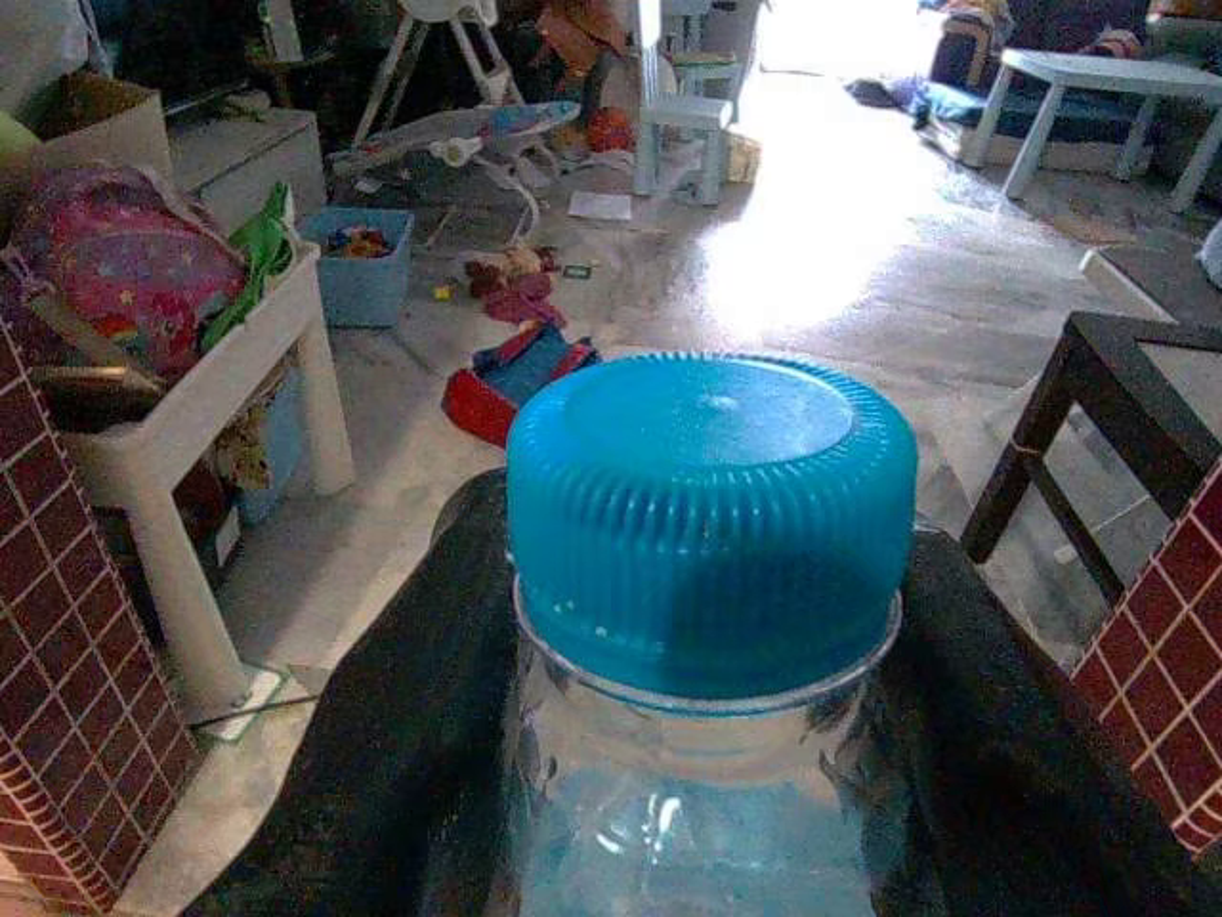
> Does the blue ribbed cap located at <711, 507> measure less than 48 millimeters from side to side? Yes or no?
yes
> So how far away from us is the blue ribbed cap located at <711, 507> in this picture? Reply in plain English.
The blue ribbed cap located at <711, 507> sits about 56 millimeters away.
